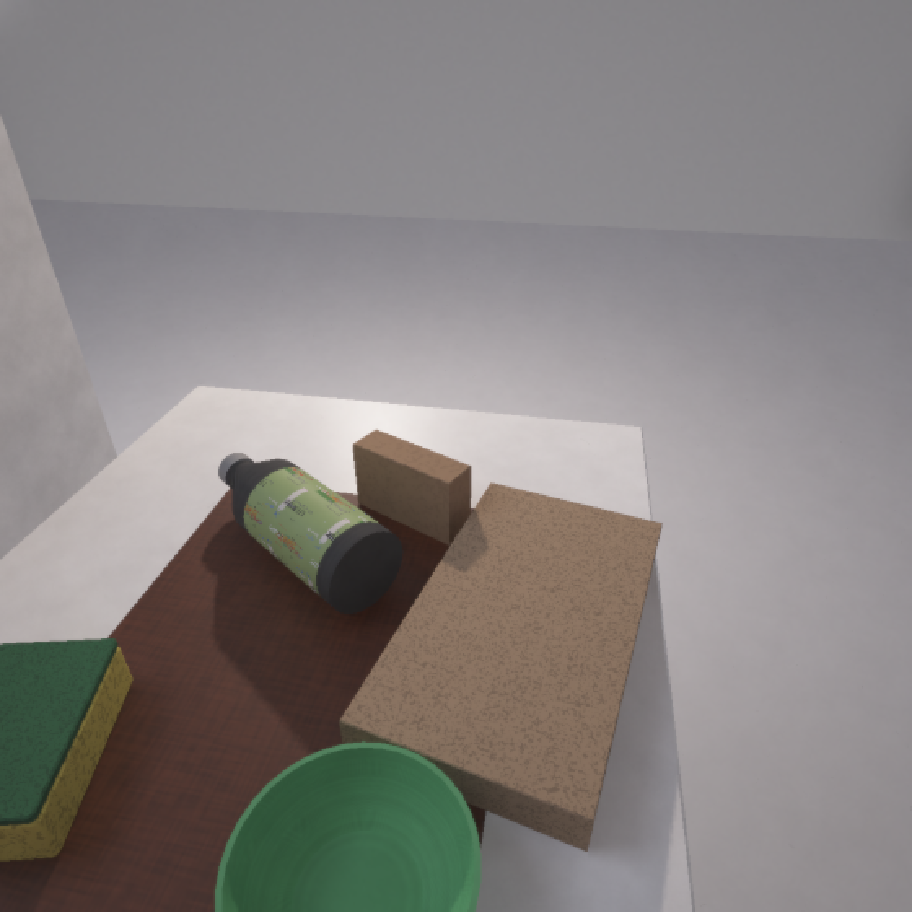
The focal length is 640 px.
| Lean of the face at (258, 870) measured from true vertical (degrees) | 36 |
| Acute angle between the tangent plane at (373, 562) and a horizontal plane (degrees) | 90 |
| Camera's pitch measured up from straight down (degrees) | 57 |
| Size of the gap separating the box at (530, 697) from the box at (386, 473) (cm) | 0.7 |
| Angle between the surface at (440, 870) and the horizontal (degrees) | 43 |
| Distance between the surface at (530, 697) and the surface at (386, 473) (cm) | 22.6 |
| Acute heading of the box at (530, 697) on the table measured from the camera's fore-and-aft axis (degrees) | 22 |
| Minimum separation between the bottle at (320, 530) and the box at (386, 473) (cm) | 3.7 |
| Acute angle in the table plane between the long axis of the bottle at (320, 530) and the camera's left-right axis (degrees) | 45 |
